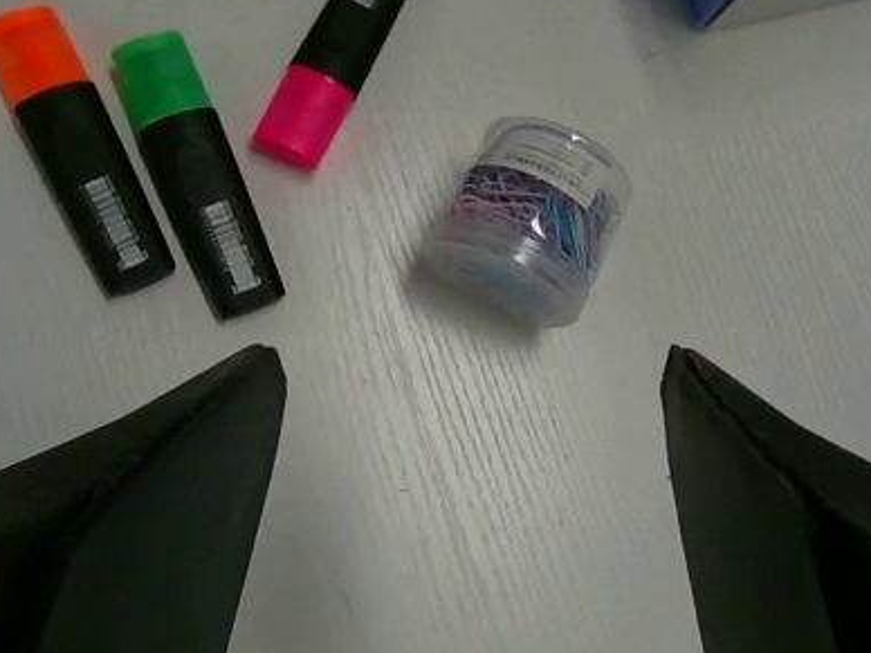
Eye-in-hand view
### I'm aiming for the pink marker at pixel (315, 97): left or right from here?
left

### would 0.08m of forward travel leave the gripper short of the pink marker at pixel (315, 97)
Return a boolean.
true

